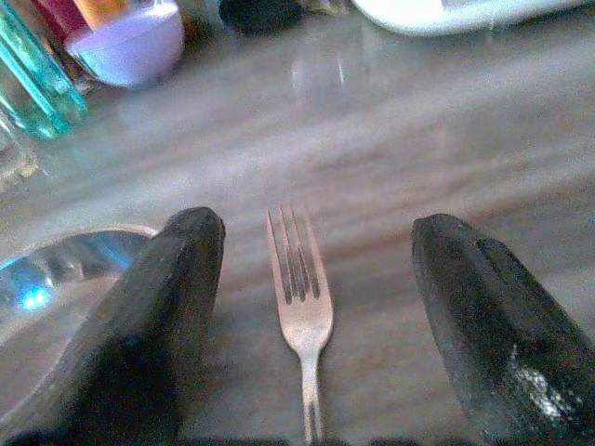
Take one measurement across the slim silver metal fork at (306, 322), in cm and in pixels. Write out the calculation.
Actual span ~ 1.9 cm
Edge pixels: (281, 326), (332, 319)
Span in pixels = sqrt((332 - 281)**2 + (326 - 319)**2) = 51 px
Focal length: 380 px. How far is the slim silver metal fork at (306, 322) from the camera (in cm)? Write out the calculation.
Depth = focal length * actual span / span in pixels = 380 * 1.9 / 51 = 14.2 cm
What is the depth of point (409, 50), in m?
0.306
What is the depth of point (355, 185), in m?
0.199
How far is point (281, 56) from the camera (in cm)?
38.6
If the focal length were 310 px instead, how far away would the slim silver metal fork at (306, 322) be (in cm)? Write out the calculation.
Depth = focal length * actual span / span in pixels = 310 * 1.9 / 51 = 11.5 cm
